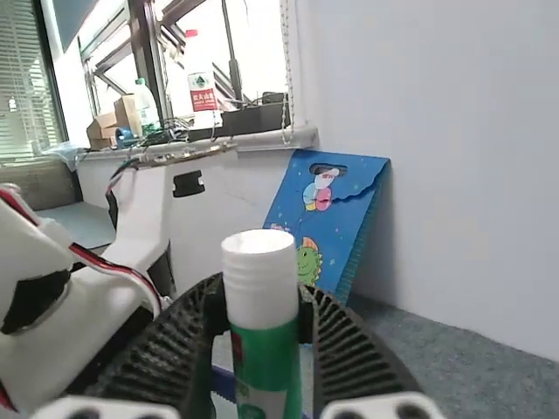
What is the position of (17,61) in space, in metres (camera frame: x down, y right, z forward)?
(-0.884, -1.610, 2.338)

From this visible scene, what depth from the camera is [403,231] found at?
538mm

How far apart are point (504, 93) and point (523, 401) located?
30.2 cm

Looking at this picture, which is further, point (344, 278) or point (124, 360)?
point (344, 278)

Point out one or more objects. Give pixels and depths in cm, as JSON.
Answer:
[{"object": "blue paper bag", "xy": [336, 219], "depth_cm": 54.8}, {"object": "glue stick", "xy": [260, 324], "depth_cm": 11.3}]

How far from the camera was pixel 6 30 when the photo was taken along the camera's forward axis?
229.3cm

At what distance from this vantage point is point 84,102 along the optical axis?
8.047 ft

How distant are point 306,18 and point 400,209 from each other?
32.7cm

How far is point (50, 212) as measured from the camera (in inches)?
80.19

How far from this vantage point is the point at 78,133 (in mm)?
2447

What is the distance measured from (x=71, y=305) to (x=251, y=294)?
0.202 ft

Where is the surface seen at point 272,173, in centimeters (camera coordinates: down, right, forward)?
(-7.0, -3.1, 74.9)

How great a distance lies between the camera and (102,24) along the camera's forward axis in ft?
6.320

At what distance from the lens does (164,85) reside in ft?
4.999

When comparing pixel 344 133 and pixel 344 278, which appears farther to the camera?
pixel 344 133

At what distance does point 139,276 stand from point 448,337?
0.451m

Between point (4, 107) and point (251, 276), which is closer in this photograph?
point (251, 276)

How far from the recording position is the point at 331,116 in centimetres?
60.0
